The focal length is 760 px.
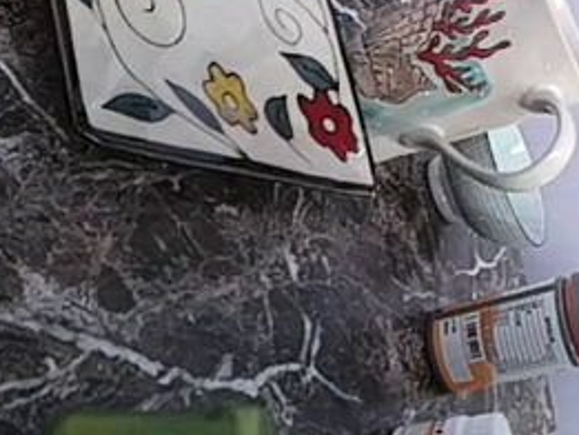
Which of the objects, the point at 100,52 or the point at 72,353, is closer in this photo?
the point at 72,353

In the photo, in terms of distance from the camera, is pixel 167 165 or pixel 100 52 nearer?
pixel 100 52

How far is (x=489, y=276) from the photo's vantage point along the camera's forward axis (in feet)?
1.911

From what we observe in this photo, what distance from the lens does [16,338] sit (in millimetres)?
211

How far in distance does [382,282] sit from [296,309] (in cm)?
9.5

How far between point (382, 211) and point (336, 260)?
0.076 meters

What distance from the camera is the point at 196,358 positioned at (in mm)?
275

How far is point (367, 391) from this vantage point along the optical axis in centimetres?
37.2

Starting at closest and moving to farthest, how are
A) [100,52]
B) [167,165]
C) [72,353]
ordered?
1. [72,353]
2. [100,52]
3. [167,165]

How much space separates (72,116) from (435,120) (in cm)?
23.0

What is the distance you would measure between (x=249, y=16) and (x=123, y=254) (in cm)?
16.3

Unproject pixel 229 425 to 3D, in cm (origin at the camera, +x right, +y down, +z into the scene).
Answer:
(-0.6, 2.1, 7.5)

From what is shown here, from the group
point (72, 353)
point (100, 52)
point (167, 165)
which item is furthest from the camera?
point (167, 165)

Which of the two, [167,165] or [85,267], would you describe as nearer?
[85,267]

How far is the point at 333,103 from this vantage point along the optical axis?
0.405 metres

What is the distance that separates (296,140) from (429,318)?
155mm

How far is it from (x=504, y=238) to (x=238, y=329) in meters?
0.254

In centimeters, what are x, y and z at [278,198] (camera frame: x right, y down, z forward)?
(-0.5, -0.9, 35.6)

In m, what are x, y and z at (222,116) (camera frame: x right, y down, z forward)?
(-0.027, -0.042, 0.315)

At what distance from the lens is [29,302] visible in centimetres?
21.9

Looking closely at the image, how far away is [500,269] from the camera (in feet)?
2.001

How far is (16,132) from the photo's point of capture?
0.773 feet

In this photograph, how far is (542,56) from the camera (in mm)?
364
